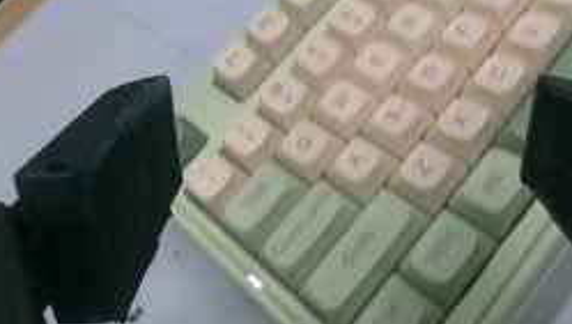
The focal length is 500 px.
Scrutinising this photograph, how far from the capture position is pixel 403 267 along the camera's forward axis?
137mm

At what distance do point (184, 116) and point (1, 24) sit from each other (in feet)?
0.941

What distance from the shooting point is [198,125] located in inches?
7.52

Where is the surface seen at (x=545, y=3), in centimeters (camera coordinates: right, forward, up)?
(8.5, 15.3, 5.2)

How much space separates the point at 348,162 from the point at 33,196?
0.098m

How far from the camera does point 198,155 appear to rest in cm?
18.4

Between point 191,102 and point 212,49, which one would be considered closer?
point 191,102

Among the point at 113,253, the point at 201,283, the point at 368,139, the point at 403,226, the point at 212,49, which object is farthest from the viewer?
the point at 212,49

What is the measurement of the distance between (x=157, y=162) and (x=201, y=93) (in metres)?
0.105

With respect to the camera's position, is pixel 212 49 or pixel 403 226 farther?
pixel 212 49

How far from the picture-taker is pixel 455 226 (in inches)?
5.21

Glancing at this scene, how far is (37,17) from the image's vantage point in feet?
1.136

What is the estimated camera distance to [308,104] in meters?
0.172

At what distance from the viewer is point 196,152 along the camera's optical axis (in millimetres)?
184

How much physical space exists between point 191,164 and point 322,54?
0.202 ft

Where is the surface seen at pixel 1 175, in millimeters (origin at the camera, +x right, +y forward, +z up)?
(-150, 276, -7)

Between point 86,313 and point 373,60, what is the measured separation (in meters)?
0.122

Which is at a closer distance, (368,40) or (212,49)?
(368,40)

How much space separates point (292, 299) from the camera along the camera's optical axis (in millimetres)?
147

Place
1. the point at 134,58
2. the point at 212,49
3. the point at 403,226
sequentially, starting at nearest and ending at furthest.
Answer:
the point at 403,226, the point at 212,49, the point at 134,58

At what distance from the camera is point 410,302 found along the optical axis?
129 mm

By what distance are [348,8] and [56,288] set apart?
0.139 metres

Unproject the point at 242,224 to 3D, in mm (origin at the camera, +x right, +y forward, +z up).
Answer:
(-13, 158, -19)
